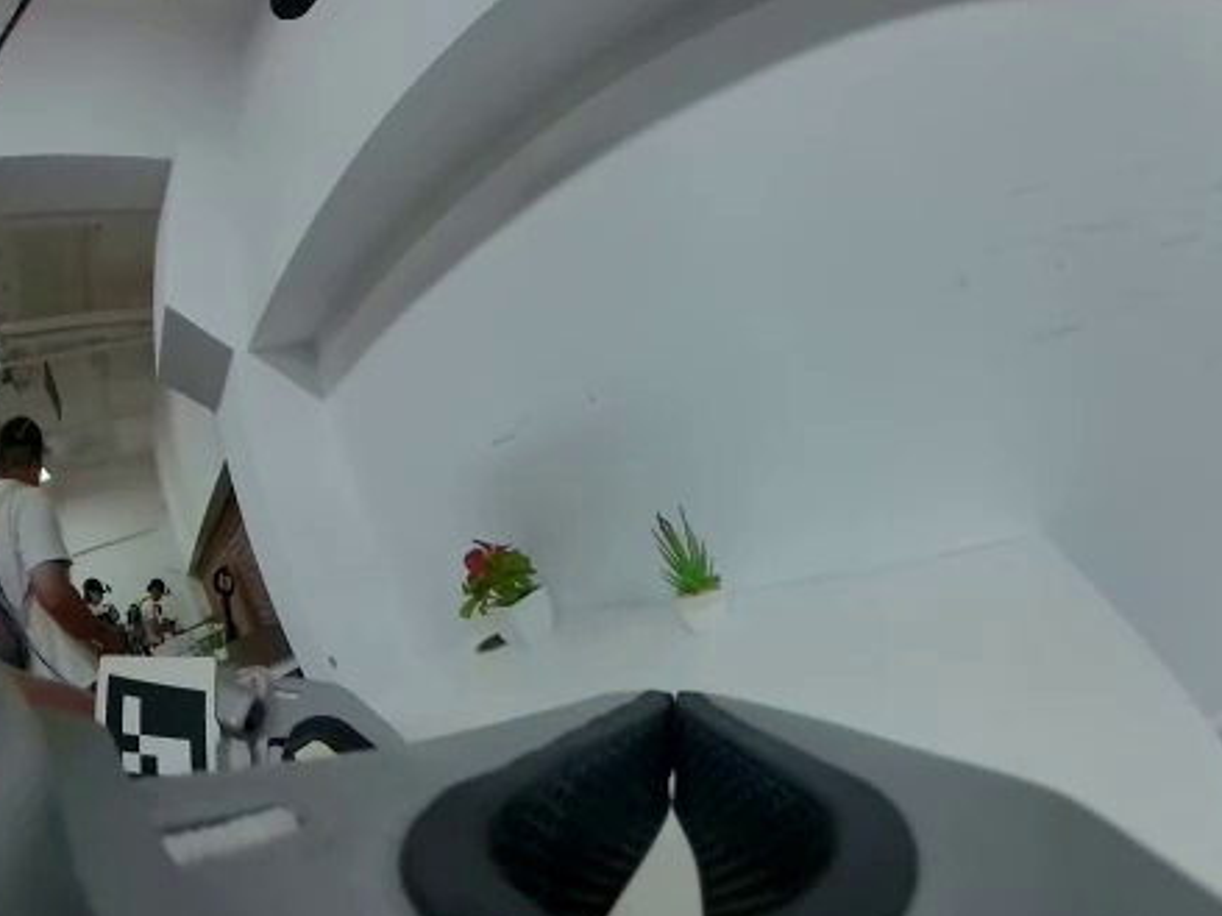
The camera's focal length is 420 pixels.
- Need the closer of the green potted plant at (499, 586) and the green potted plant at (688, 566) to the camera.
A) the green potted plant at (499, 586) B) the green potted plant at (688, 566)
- B
